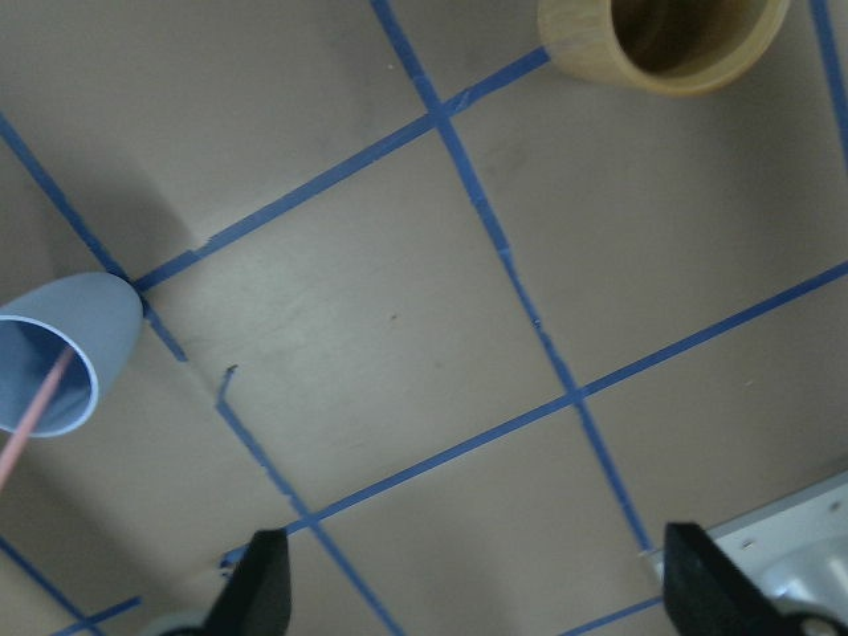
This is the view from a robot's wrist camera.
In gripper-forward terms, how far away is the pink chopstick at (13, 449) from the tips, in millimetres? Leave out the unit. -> 184
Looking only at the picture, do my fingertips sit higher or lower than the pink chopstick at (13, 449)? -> lower
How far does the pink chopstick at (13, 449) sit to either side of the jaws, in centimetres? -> left 24.6
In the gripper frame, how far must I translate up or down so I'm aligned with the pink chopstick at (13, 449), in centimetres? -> down 3.3
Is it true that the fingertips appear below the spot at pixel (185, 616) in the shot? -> no
